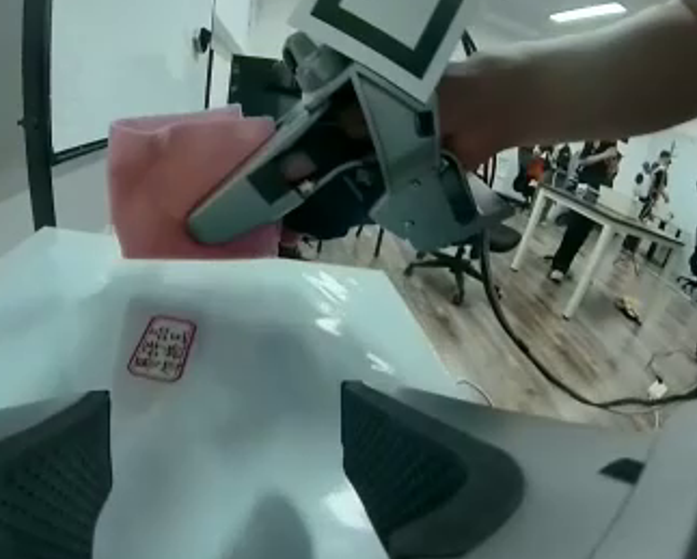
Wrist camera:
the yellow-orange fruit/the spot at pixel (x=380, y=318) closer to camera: yellow-orange fruit not found
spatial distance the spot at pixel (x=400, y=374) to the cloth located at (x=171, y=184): 0.172 m
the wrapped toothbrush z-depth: not found
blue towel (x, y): no blue towel visible
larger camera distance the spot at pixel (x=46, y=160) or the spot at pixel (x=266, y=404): the spot at pixel (x=46, y=160)
